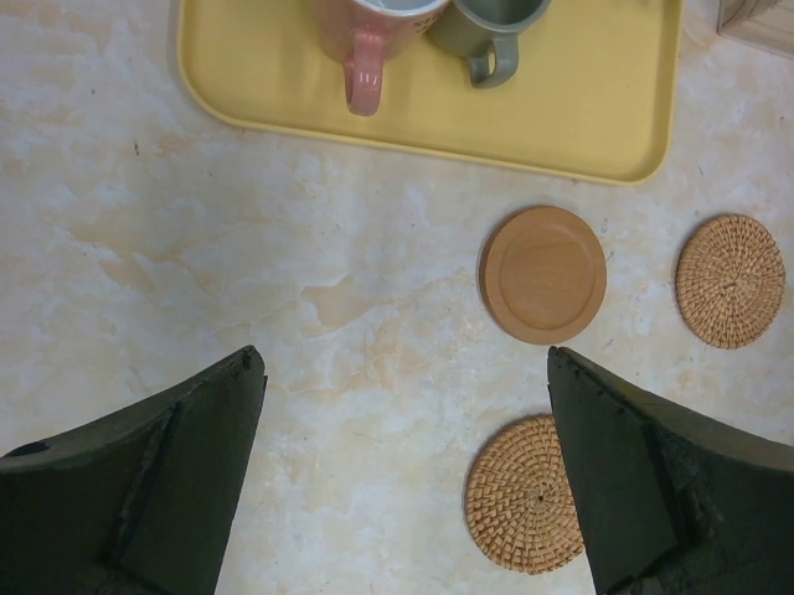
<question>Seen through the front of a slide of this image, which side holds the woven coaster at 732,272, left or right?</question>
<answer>right</answer>
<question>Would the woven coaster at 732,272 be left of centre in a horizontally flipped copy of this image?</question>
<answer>yes</answer>
